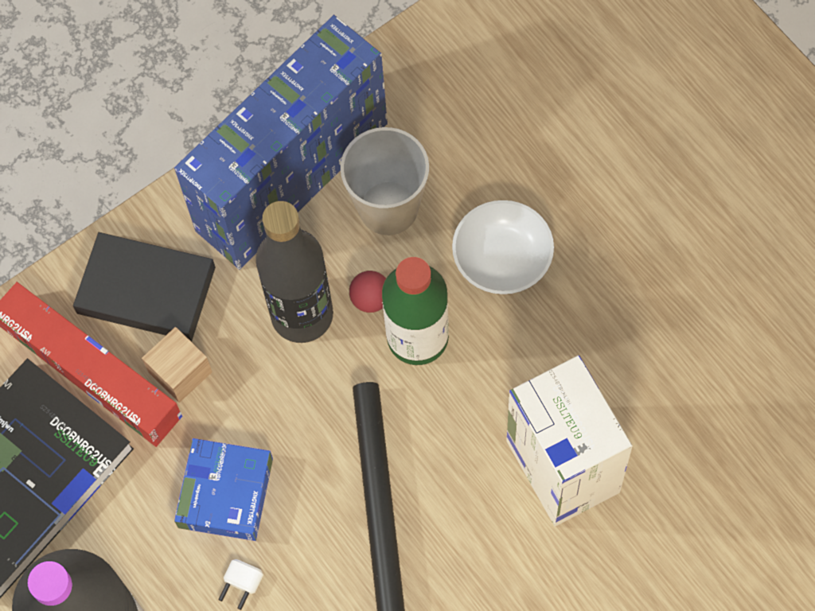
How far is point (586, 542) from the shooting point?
1.802m

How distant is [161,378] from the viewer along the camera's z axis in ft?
6.006

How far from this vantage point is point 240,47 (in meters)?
2.677

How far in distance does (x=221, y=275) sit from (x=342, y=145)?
17.0 centimetres

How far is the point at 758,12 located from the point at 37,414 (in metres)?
0.810

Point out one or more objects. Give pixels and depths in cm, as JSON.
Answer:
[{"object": "plug", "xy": [241, 579], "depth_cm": 178.4}, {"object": "bowl", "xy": [503, 247], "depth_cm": 190.2}]

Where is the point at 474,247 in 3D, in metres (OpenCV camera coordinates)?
(0.064, -0.055, 1.902)

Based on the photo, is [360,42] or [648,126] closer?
[360,42]

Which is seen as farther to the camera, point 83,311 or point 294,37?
point 294,37

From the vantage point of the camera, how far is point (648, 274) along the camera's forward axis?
6.208 feet

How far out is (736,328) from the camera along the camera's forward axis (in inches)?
73.64

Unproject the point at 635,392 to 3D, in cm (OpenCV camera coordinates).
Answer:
(21.2, 8.1, 185.1)

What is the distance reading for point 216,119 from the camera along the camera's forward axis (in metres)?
2.640

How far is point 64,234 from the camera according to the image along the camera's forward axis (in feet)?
8.489

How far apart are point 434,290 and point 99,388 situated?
326 mm

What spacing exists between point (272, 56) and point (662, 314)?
0.962 m

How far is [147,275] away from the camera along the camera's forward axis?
1.882m

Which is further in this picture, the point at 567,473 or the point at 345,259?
the point at 345,259
